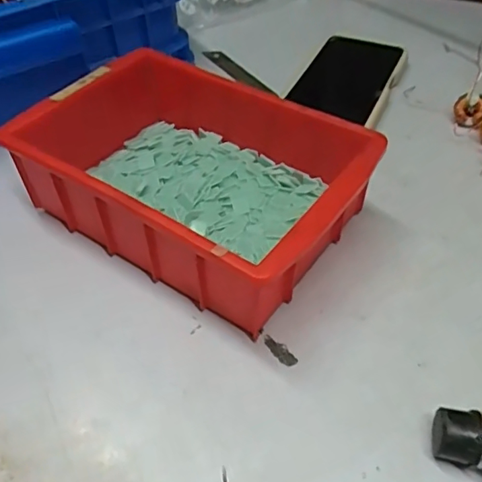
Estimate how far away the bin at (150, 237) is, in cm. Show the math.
Edges: (1, 126), (290, 301)
Real size ≈ 21.2 cm
Apparent size = sqrt((290 - 1)^2 + (301 - 126)^2) = 338 px
Focal length ≈ 520 px
Distance from the camera = focal length * real size / apparent size = 520 * 21.2 / 338 = 32.6 cm
